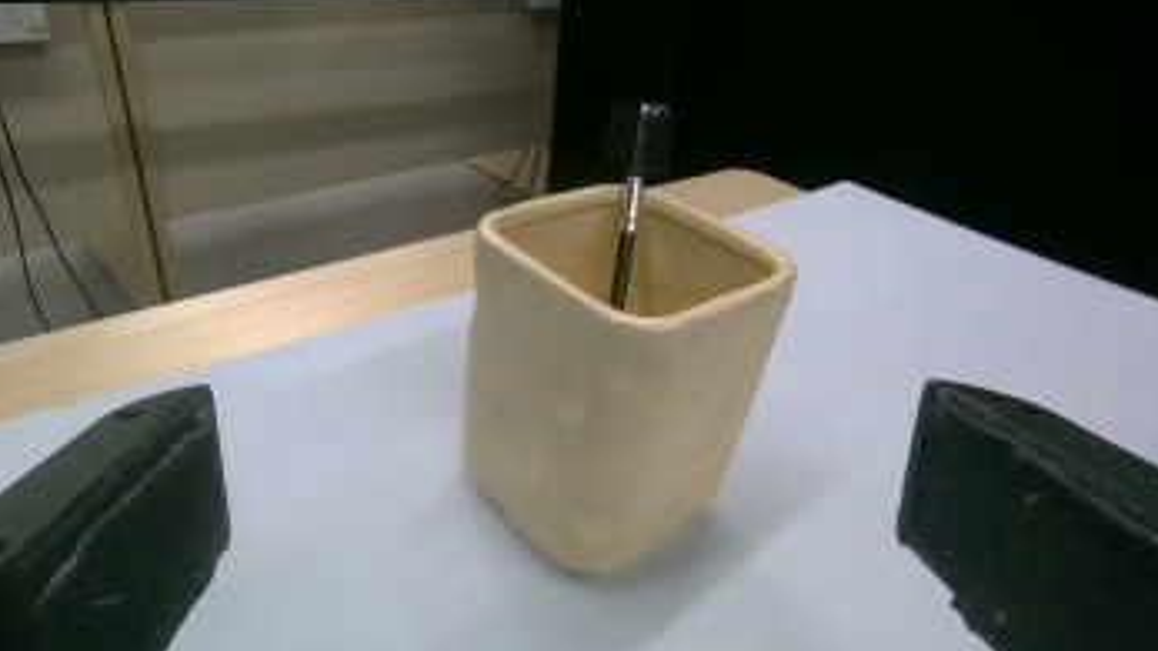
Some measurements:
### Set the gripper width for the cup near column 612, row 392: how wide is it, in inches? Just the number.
3.9

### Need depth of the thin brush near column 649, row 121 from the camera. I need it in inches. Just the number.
10.1

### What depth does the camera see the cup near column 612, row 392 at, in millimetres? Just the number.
201

